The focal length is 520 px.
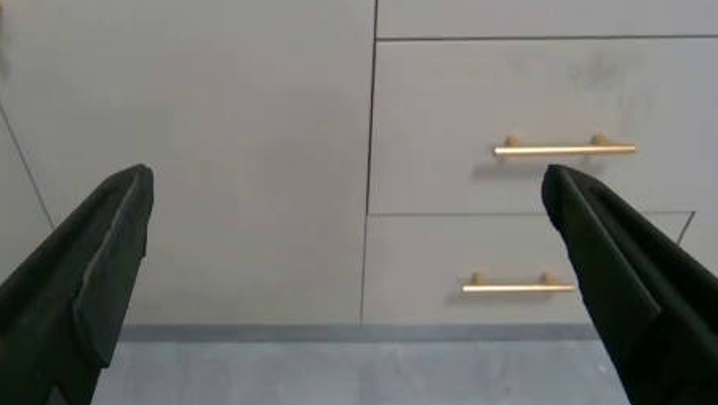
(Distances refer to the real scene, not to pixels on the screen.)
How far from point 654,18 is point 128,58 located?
481 millimetres

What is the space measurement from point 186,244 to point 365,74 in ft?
1.006

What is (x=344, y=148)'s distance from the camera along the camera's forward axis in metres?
0.544

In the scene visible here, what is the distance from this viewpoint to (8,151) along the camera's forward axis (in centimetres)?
53.9

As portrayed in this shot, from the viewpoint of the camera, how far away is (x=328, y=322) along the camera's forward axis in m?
0.719

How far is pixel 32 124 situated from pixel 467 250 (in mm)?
508

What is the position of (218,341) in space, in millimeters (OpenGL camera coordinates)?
(-222, -220, -811)

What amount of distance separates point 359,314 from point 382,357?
123mm

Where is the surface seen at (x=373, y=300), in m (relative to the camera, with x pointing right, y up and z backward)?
(0.018, -0.128, -0.693)

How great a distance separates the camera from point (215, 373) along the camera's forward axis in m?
0.779

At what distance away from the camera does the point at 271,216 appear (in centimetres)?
60.0

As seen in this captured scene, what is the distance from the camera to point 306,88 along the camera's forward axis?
50.0cm

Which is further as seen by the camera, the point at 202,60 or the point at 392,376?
the point at 392,376

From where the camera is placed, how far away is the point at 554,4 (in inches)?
18.36

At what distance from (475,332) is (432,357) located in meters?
0.075

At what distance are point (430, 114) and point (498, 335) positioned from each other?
1.395 ft

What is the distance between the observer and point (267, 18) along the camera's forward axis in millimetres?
457

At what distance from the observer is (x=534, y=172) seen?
57.7cm

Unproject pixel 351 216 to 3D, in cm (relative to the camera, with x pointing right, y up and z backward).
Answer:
(-1.0, -1.7, -60.3)

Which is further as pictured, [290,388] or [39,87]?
[290,388]
